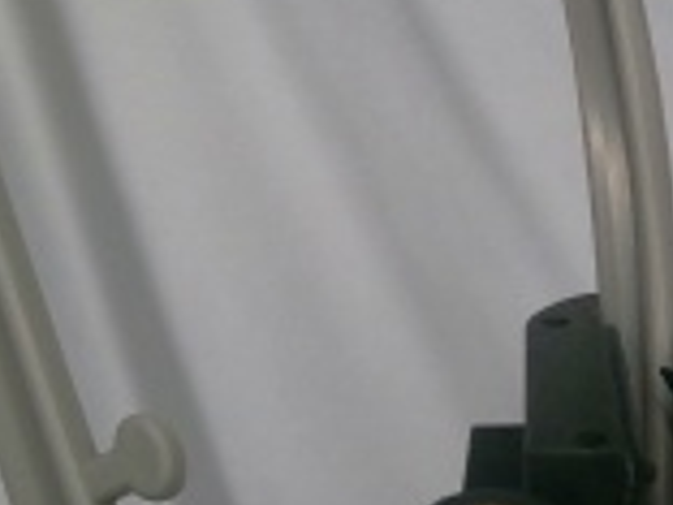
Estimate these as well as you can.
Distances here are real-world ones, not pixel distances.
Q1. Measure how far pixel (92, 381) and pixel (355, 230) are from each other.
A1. Approximately 7.1 cm.

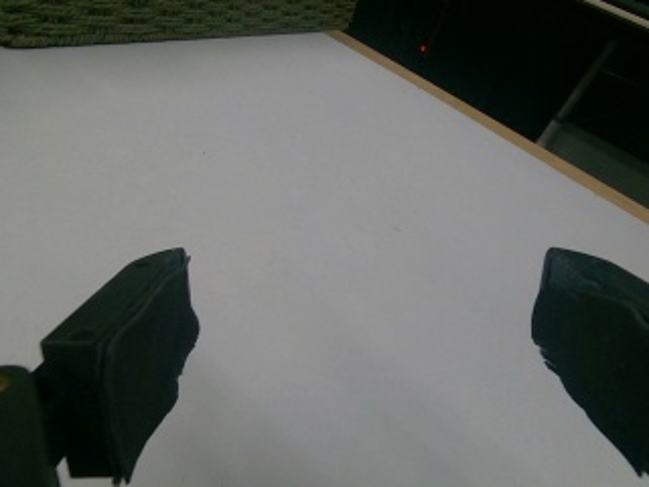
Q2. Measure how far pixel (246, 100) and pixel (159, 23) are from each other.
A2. Approximately 10.3 cm.

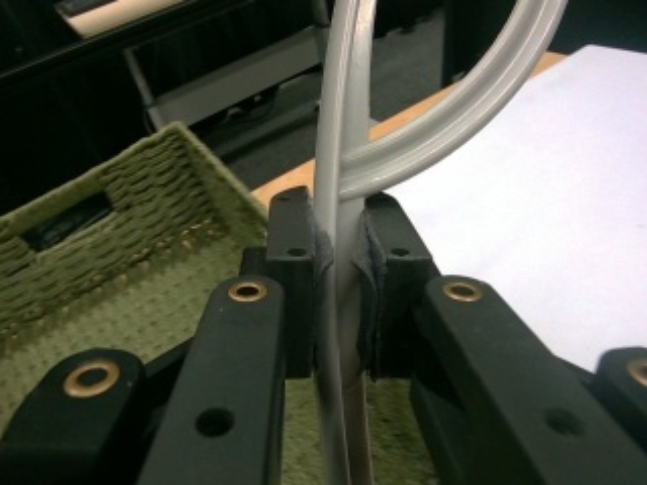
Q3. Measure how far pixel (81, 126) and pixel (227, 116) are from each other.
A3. Approximately 79.6 cm.

